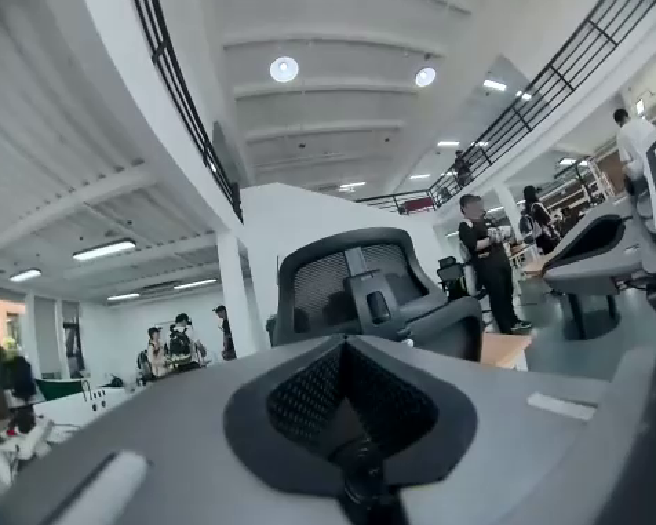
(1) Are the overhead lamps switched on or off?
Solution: Switched on.
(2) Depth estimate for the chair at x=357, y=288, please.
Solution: 0.29 meters
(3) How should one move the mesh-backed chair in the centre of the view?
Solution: Hold its frame firmly and move it slowly.
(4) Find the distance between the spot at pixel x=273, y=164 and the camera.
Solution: 6.45 meters
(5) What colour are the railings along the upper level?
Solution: Black.
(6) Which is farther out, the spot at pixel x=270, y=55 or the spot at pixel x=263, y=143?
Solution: the spot at pixel x=263, y=143
